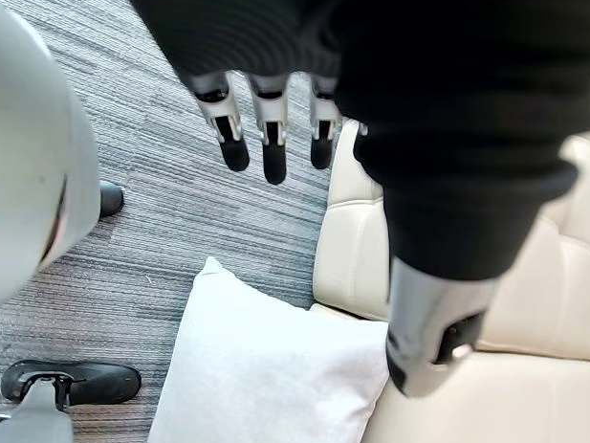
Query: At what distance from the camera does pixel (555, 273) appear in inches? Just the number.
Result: 17.0
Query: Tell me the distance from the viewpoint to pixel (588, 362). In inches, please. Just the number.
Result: 19.7
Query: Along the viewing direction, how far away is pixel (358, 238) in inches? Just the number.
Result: 19.3
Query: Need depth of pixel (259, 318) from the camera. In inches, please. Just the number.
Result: 14.6
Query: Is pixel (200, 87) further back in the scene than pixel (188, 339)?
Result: no
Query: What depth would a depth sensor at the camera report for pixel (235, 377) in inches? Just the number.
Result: 14.7
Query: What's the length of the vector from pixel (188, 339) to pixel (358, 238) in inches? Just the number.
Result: 12.4
